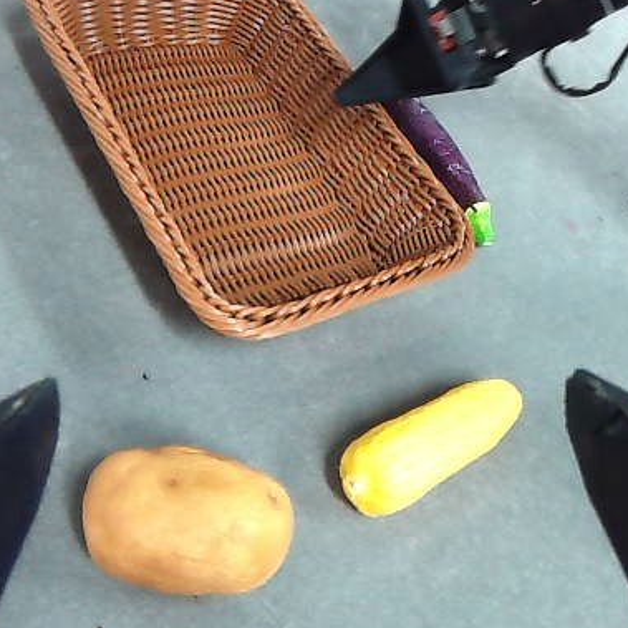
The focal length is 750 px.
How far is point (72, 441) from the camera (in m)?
0.37
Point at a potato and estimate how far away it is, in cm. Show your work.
Position in the image: (179, 519)
Edges: (83, 520), (292, 520)
Size in pixels = 292 − 83 = 209 px
Real size ≈ 8.8 cm
Distance = focal length × real size / size in pixels = 750 × 8.8 / 209 = 31.6 cm
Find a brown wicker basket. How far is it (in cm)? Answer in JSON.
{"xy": [290, 211], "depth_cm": 50.7}
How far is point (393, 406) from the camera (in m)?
0.44
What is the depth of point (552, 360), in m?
0.51
